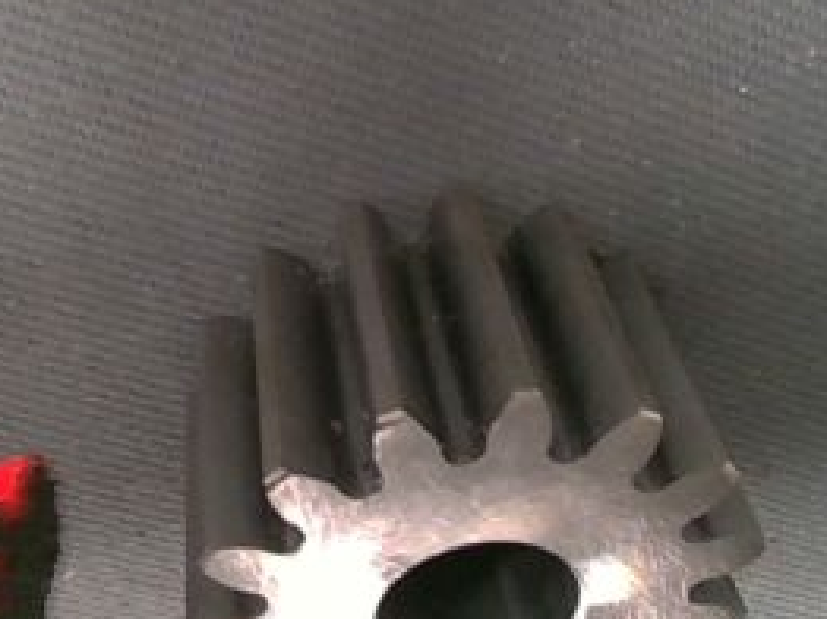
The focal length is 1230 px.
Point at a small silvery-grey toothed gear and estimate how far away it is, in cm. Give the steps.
Position in the image: (468, 494)
Edge pixels: (187, 609), (687, 374)
Size in pixels = √((687 - 187)² + (609 - 374)²) = 552 px
True size ≈ 4.0 cm
Depth = focal length · true size / size in pixels = 1230 · 4.0 / 552 = 8.9 cm
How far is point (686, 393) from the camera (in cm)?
8.9
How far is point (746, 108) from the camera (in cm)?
9.6
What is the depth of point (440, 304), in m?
0.093
